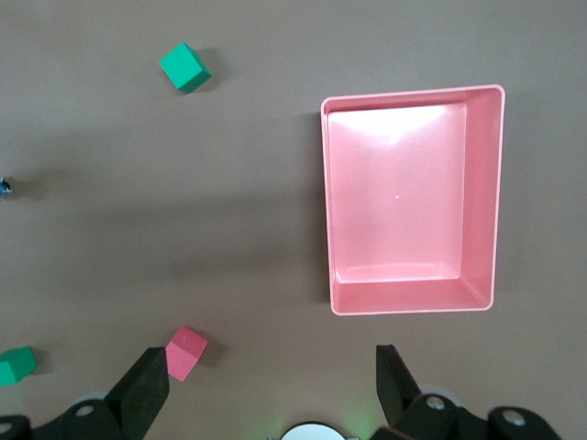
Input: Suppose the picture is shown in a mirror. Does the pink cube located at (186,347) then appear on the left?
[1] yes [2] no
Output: 2
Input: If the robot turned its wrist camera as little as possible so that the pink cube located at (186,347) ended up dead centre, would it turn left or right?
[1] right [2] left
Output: 2
